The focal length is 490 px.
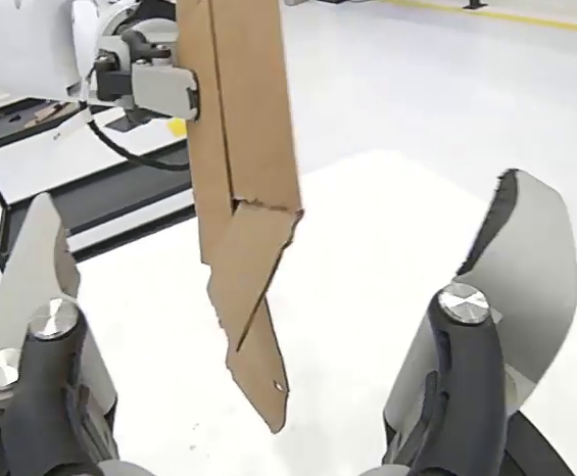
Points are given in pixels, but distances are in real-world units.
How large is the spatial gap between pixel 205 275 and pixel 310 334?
0.583 ft

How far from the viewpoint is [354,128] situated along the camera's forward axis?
2427 millimetres

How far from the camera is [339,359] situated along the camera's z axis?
499 mm

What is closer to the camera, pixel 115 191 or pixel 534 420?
pixel 534 420

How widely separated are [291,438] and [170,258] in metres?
0.329

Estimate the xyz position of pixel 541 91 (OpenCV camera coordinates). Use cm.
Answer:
(116.1, -67.0, 226.6)

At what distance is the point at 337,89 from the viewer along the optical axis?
284.2cm

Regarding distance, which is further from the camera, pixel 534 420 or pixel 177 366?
pixel 177 366

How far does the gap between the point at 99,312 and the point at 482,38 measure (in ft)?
9.757

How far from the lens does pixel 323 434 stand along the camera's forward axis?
44.0cm

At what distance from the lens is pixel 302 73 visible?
3215mm

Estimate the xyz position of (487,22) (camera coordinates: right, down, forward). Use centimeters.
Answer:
(124.5, -136.5, 306.3)

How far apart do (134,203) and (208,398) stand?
1.072 meters

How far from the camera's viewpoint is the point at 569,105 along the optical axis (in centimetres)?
211.1

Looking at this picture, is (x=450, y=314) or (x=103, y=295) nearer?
(x=450, y=314)

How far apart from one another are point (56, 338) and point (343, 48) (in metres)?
3.603

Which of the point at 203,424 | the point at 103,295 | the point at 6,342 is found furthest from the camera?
the point at 103,295

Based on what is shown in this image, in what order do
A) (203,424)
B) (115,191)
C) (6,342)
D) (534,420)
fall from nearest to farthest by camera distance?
1. (6,342)
2. (534,420)
3. (203,424)
4. (115,191)

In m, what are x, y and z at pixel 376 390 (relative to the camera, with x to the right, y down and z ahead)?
(0.070, 0.141, 0.463)

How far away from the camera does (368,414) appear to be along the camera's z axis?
0.447 meters

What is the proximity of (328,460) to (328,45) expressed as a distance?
11.508ft

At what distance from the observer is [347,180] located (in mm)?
746

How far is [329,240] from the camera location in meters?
0.643
